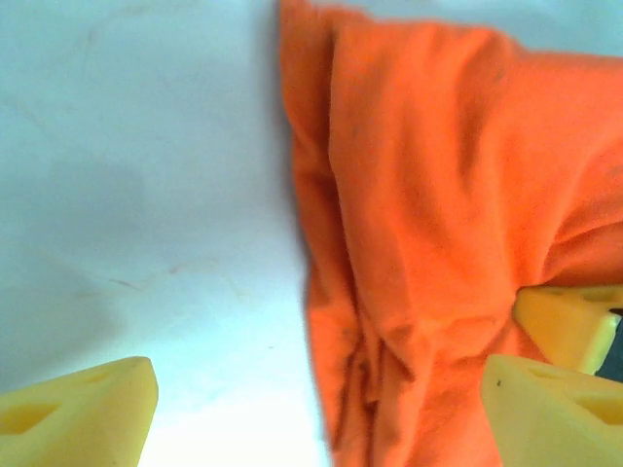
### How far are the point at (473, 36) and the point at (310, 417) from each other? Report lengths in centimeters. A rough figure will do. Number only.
14

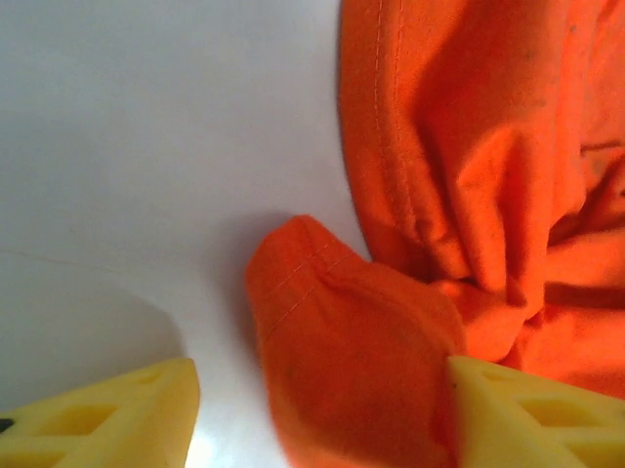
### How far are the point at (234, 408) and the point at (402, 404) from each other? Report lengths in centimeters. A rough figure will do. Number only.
5

